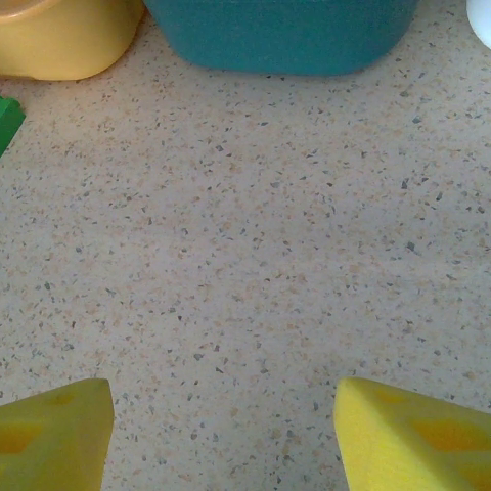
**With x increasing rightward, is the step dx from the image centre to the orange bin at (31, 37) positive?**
No.

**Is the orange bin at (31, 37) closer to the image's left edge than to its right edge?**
Yes.

